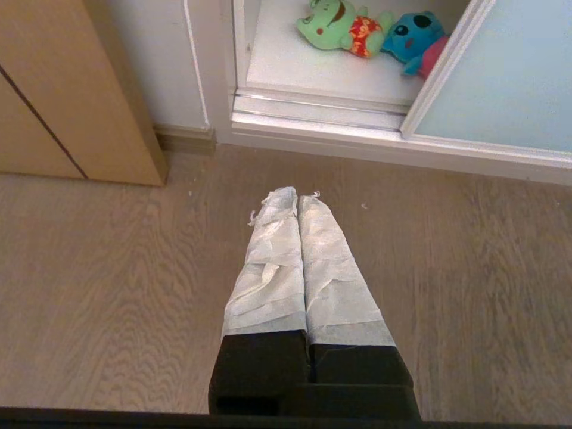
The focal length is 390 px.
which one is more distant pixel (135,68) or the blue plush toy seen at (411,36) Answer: blue plush toy seen at (411,36)
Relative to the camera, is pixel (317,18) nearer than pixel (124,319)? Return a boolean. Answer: False
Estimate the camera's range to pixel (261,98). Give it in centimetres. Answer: 84.8
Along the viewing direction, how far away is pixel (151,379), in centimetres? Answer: 66.0
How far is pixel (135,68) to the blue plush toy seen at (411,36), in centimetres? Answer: 56.6
